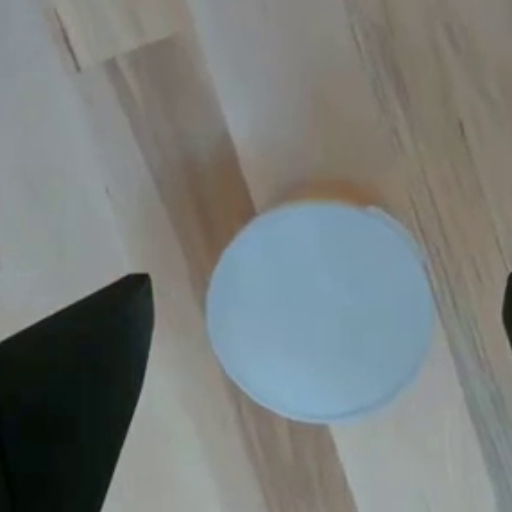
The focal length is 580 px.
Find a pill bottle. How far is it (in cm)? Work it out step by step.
Position in the image: (323, 310)
Opposite edges: (293, 201), (348, 420)
Apparent size = √((348 - 293)² + (420 - 201)²) = 226 px
True size ≈ 4.5 cm
Distance = focal length · true size / apparent size = 580 · 4.5 / 226 = 11.5 cm
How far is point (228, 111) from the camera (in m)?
0.17
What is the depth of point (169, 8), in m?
0.17
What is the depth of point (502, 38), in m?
0.17
